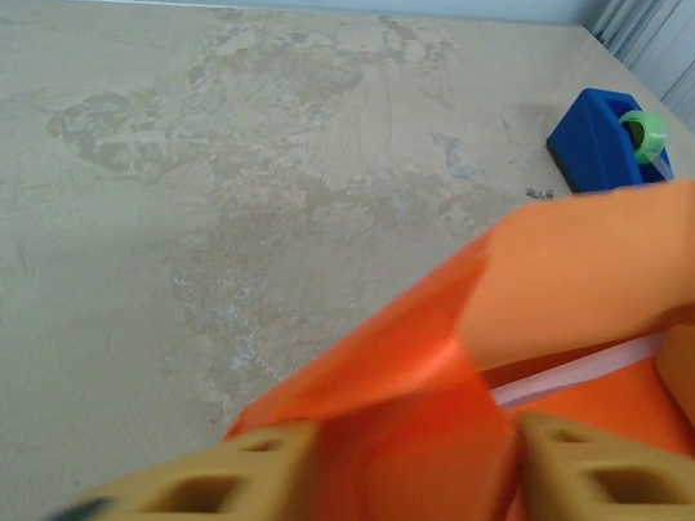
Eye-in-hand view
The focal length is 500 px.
<question>Answer down or up: on screen, which way is the thin white strip at 579,373 from the green roll at 641,136?
Options: down | up</question>
<answer>down</answer>
<question>On which side of the thin white strip at 579,373 do the gripper's jaws appear in the photo, left or right?
Options: left | right</question>
<answer>left</answer>
<question>To close up the space between the gripper and the green roll at 641,136, which way should the gripper move sideways?
Options: right | left</question>
<answer>right</answer>
<question>Seen from the camera, does the thin white strip at 579,373 appear closer or farther than the green roll at 641,136?
Options: farther | closer</question>
<answer>closer</answer>
